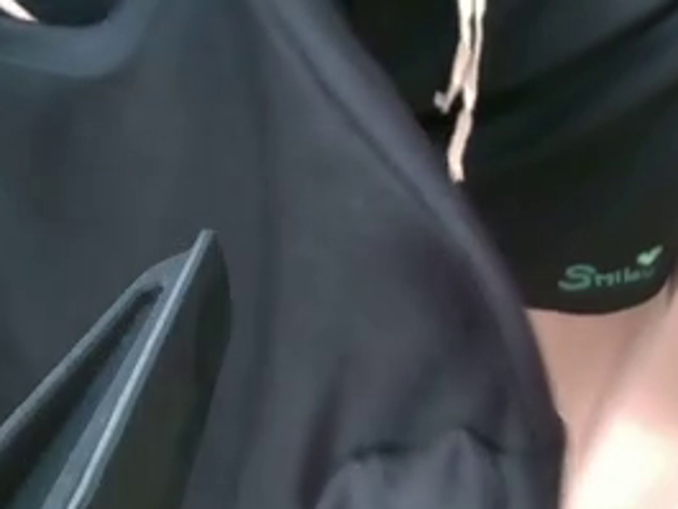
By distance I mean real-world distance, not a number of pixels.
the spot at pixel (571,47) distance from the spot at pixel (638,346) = 328 mm.
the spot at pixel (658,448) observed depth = 822 mm.
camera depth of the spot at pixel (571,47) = 525 mm.
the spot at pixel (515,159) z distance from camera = 579 mm.
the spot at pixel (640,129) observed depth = 546 mm.
